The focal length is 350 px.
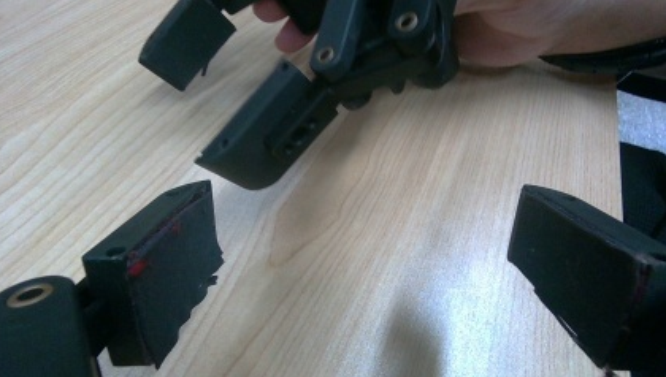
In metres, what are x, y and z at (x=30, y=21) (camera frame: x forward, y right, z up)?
(0.201, -0.178, 0.099)

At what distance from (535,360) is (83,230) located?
0.550 ft

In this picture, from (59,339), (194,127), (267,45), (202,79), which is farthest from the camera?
(267,45)

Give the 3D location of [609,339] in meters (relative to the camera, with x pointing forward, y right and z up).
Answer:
(0.064, 0.052, -0.028)

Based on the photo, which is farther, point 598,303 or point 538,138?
point 538,138

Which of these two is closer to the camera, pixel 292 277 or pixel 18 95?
pixel 292 277

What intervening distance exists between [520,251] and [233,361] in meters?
0.09

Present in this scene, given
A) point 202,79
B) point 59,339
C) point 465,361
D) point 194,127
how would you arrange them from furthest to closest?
1. point 202,79
2. point 194,127
3. point 465,361
4. point 59,339

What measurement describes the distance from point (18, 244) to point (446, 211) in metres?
0.16

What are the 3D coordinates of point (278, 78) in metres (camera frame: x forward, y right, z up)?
(0.094, -0.015, 0.030)

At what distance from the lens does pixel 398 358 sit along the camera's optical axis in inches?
4.40

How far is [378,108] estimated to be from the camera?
18.4cm

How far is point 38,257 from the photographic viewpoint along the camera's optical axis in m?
0.12

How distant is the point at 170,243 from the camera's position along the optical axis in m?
0.07

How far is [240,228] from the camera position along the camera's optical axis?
134 mm

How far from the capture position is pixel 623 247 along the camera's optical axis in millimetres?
62

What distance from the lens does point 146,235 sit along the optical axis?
67 millimetres

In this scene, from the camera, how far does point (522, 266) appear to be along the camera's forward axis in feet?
0.29

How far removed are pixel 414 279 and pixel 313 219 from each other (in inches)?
1.79

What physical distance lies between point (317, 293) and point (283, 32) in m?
0.13

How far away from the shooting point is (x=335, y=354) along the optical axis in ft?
0.36

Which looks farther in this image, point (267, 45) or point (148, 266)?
point (267, 45)

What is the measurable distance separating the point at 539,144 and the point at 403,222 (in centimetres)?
9.5
